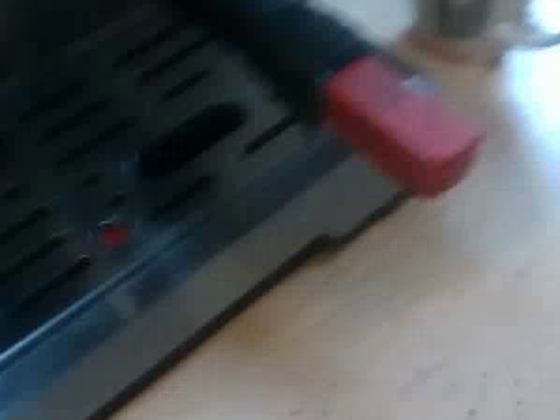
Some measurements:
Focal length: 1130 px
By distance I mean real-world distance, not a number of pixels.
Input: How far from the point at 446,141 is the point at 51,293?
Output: Around 166 mm, point to point.
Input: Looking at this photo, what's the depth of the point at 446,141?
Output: About 315 mm.
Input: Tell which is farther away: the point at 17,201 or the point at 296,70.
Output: The point at 17,201 is the more distant one.
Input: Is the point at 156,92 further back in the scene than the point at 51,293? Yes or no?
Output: yes
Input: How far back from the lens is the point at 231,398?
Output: Roughly 434 mm from the viewpoint.
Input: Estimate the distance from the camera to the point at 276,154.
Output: Close to 457 mm.
